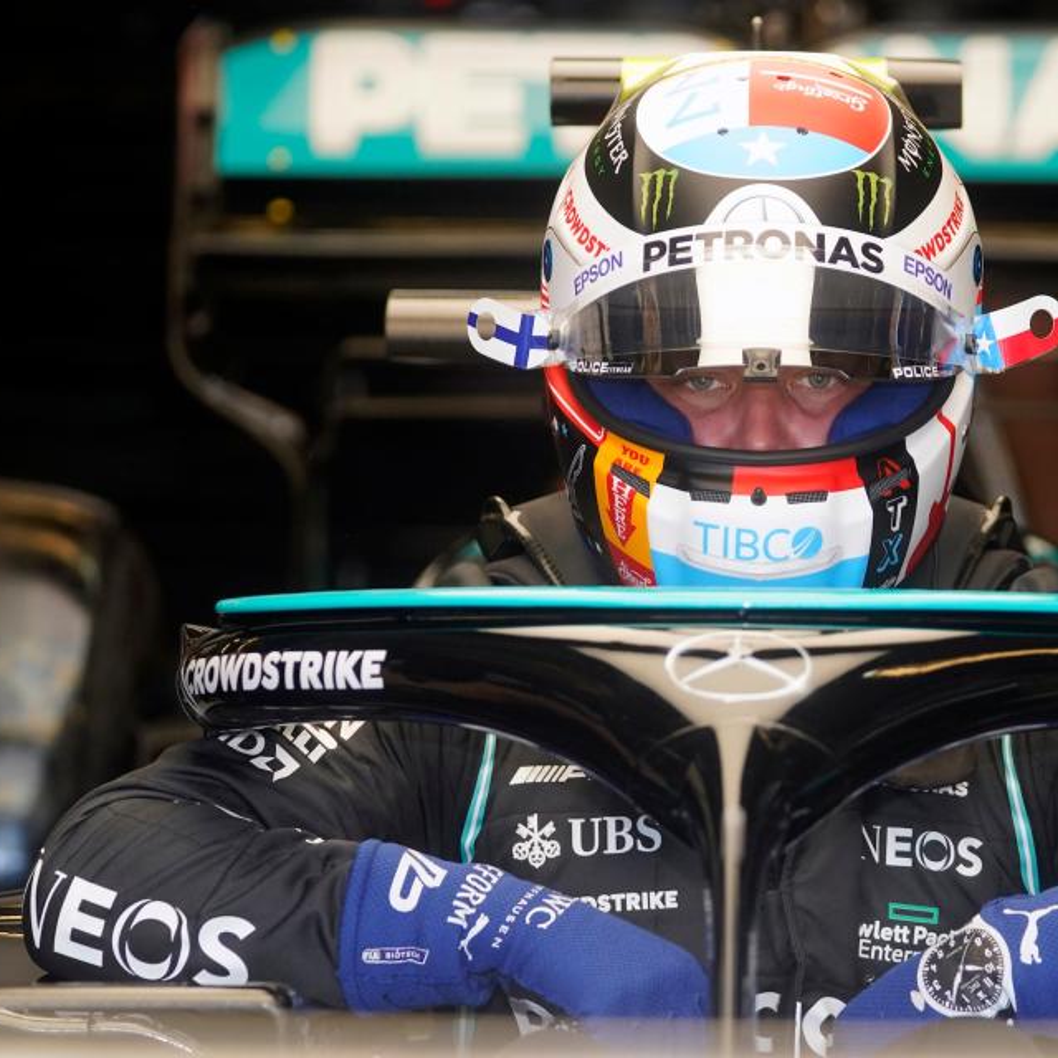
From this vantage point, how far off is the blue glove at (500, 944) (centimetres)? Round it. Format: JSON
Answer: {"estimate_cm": 176}
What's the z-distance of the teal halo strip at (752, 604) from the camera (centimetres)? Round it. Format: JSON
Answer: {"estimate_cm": 173}
